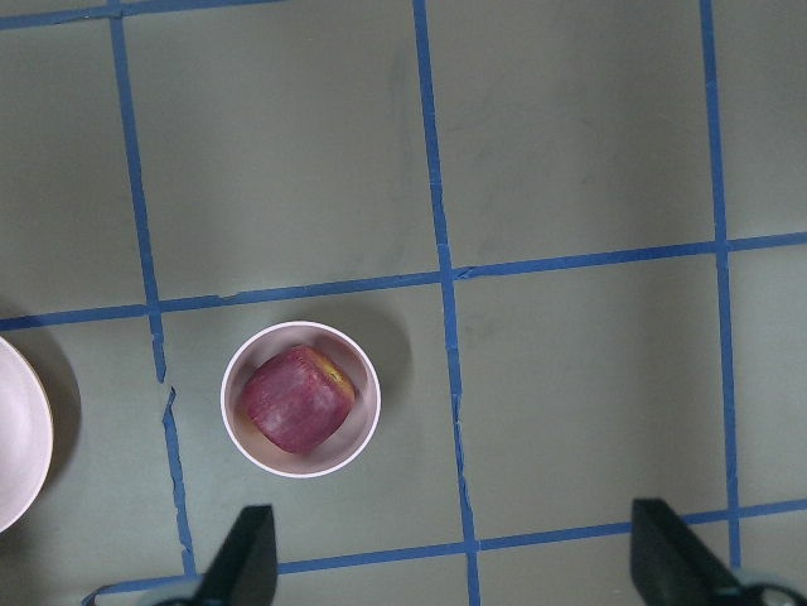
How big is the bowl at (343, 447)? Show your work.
Real size: about 12.5 cm
Opposite edges: (221, 399), (380, 399)
Apparent size = 380 - 221 = 159 px
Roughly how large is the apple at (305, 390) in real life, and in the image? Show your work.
Real size: about 7.8 cm
Opposite edges: (262, 433), (333, 363)
Apparent size = sqrt((333 - 262)^2 + (433 - 363)^2) = 100 px
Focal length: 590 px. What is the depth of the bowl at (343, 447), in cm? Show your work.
Distance = focal length * real size / apparent size = 590 * 12.5 / 159 = 46.4 cm
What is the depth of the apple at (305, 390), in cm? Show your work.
Distance = focal length * real size / apparent size = 590 * 7.8 / 100 = 46.0 cm
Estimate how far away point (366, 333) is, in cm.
49.8
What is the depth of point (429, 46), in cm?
47.5
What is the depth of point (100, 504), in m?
0.499
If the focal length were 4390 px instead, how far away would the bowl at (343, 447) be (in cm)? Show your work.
Distance = focal length * real size / apparent size = 4390 * 12.5 / 159 = 345.1 cm
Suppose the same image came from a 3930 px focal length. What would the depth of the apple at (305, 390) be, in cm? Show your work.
Distance = focal length * real size / apparent size = 3930 * 7.8 / 100 = 306.5 cm
